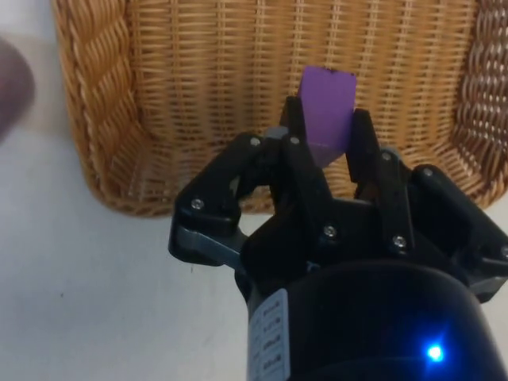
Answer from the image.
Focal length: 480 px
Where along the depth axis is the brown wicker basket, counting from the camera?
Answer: 0.326 metres
